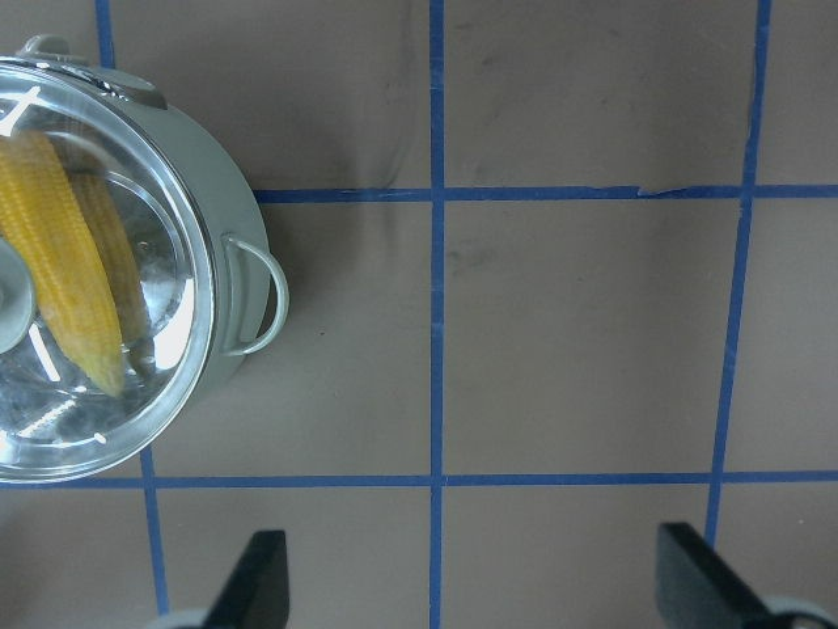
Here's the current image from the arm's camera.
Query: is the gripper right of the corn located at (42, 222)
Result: Yes.
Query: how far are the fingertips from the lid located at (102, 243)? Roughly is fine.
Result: Around 35 centimetres.
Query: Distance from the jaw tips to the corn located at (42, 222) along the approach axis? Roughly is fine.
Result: Around 22 centimetres.
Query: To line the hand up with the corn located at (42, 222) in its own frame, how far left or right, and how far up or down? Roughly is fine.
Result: 25 centimetres left, 10 centimetres up.
